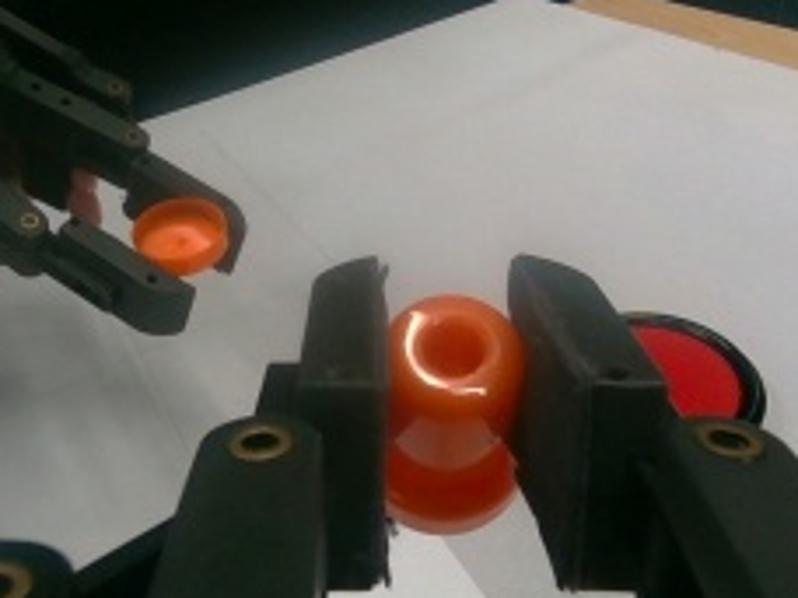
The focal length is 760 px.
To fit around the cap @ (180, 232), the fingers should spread 27mm.
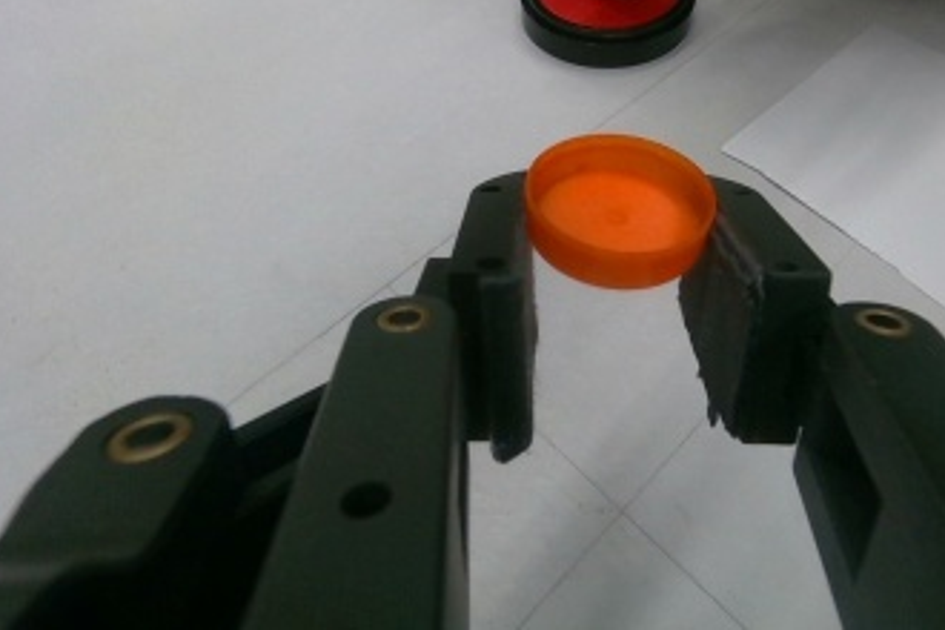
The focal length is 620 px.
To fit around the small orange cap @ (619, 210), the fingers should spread 31mm.
